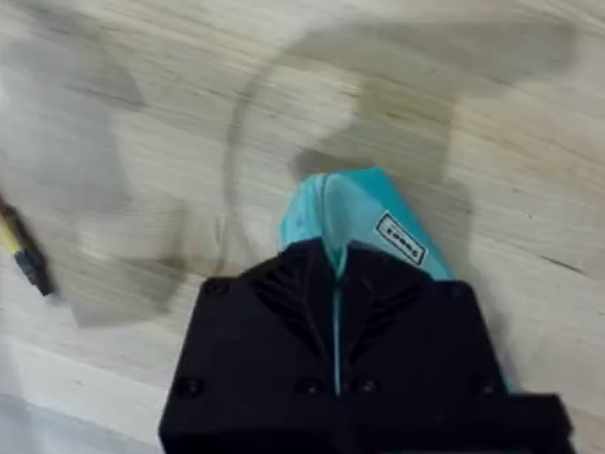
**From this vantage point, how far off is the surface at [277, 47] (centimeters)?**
29.8 cm.

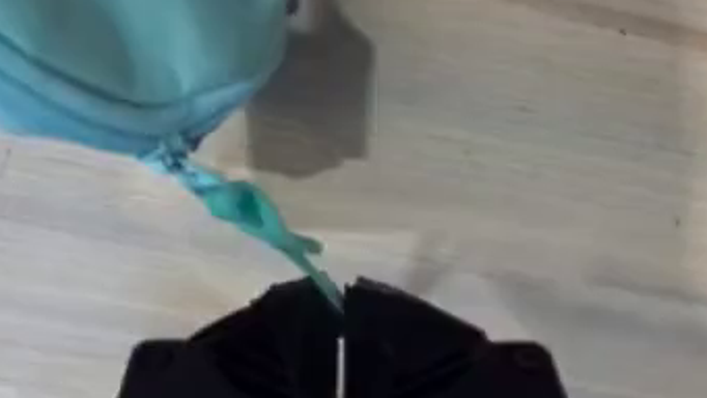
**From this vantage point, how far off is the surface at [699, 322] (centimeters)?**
27.9 cm.

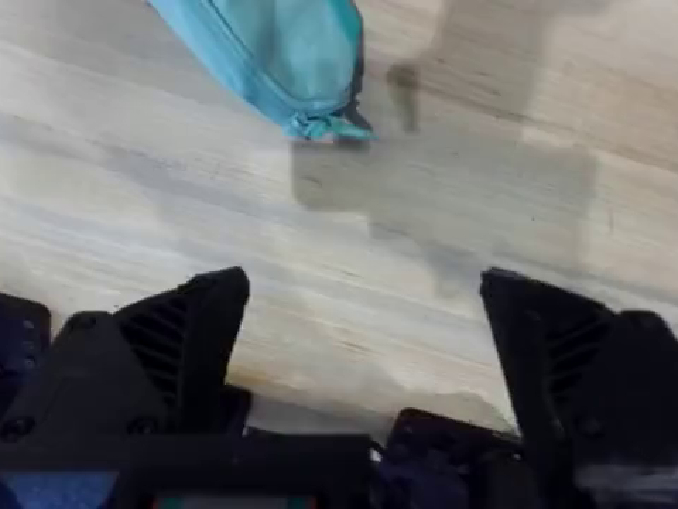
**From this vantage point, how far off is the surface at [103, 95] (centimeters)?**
34.1 cm.

